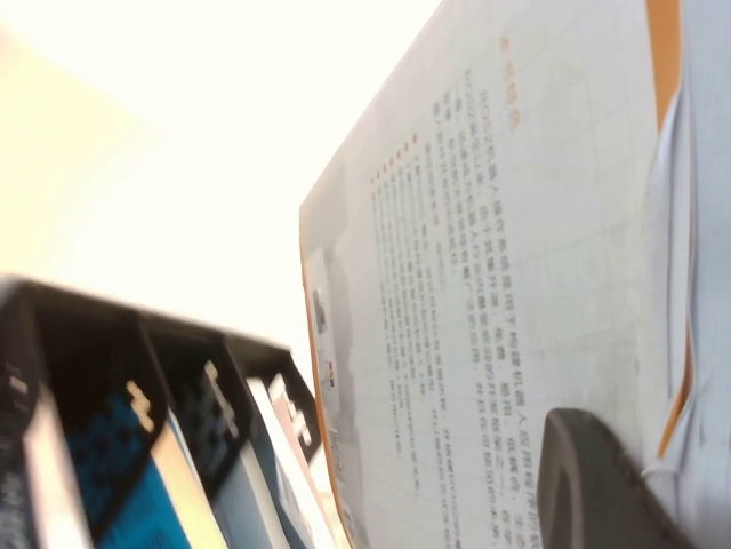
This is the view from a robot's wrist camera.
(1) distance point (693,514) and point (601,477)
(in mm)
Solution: 24 millimeters
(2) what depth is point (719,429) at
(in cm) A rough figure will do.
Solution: 9 centimeters
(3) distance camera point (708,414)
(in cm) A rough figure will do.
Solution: 9 centimeters
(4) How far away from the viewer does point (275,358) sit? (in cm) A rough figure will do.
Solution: 43 centimeters
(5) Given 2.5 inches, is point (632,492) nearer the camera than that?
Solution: no
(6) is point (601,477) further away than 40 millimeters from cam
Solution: yes
